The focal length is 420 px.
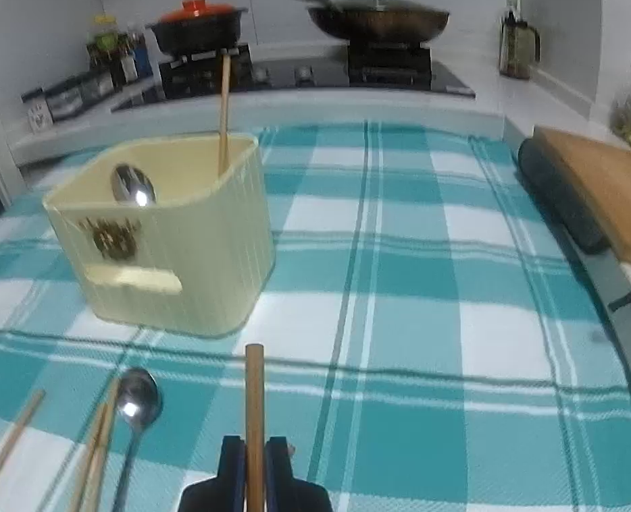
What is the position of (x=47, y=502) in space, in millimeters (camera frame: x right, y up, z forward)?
(-175, -158, 195)

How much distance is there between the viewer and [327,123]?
2.270 feet

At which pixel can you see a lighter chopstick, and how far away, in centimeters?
(255, 397), 12.6 centimeters

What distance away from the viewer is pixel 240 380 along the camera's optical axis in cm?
28.5

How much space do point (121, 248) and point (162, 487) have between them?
6.69 inches

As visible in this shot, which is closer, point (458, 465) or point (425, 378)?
point (458, 465)

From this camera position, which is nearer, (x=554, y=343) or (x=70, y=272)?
(x=554, y=343)

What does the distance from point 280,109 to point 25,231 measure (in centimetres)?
45.6

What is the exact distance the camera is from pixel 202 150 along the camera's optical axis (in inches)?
14.10

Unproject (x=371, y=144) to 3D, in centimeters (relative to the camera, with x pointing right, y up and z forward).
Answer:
(9.1, 17.8, 63.8)

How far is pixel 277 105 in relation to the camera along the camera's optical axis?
0.68 m

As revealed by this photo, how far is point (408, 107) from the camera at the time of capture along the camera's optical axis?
2.156 ft

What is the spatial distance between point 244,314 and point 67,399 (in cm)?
16.2

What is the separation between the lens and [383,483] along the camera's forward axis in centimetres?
21.6

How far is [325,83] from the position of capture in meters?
0.78

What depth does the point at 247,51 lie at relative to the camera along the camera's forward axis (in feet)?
3.23

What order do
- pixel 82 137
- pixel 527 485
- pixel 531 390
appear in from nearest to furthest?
pixel 527 485 → pixel 531 390 → pixel 82 137

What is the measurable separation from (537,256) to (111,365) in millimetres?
428
